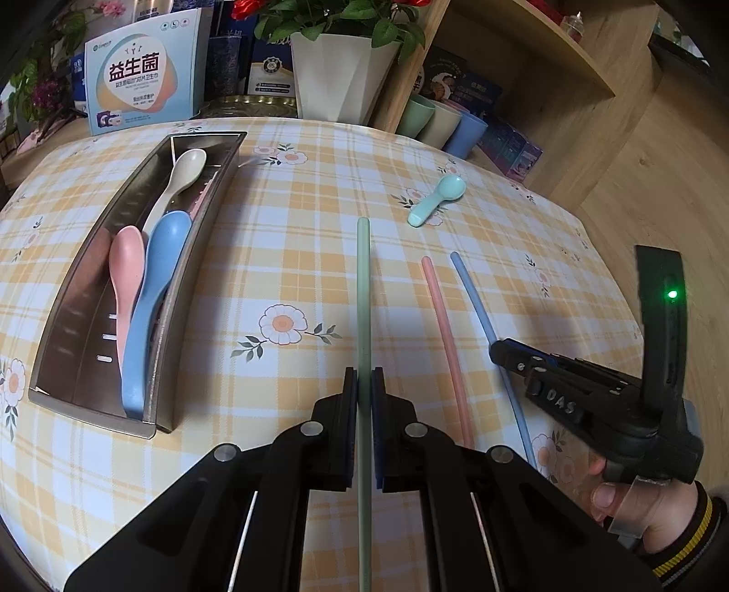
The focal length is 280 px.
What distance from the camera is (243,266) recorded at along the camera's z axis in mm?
194

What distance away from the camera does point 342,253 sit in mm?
229

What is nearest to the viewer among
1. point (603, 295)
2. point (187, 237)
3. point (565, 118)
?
point (187, 237)

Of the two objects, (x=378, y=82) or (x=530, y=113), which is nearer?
(x=378, y=82)

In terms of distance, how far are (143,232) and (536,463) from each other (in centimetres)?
35.7

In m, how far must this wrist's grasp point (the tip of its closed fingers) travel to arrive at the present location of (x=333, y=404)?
0.041

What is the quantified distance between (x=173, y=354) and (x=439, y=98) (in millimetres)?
687

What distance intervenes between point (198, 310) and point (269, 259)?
0.222 feet

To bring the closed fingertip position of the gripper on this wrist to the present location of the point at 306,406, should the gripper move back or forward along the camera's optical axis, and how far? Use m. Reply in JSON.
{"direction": "forward", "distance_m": 0.021}

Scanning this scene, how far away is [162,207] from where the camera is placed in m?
0.179

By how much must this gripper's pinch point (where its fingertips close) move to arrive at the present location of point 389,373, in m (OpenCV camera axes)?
(0.018, 0.012, 0.049)

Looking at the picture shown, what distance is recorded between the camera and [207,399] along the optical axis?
13.6 cm

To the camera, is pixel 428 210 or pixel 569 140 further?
pixel 569 140

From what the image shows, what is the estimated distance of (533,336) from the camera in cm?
24.3

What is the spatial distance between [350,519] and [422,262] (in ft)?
0.691

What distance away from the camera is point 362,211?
27.1 centimetres

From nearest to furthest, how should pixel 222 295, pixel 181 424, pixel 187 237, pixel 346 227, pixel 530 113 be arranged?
1. pixel 181 424
2. pixel 187 237
3. pixel 222 295
4. pixel 346 227
5. pixel 530 113

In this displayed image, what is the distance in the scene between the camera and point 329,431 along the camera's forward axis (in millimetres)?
78

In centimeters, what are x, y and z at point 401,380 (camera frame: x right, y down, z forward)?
(2.6, 5.1, 17.8)

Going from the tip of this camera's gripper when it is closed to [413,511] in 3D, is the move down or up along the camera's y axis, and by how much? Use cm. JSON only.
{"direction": "down", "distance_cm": 8.8}

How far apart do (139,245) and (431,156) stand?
417 millimetres

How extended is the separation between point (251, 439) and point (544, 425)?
226mm

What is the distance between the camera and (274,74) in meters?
0.463

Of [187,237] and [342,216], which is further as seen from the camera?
[342,216]

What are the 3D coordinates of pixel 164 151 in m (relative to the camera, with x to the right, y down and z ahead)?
(-0.208, -0.158, 0.206)

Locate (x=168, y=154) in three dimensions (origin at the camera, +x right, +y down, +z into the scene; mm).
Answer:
(-210, -161, 217)

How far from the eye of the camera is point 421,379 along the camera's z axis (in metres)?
0.183
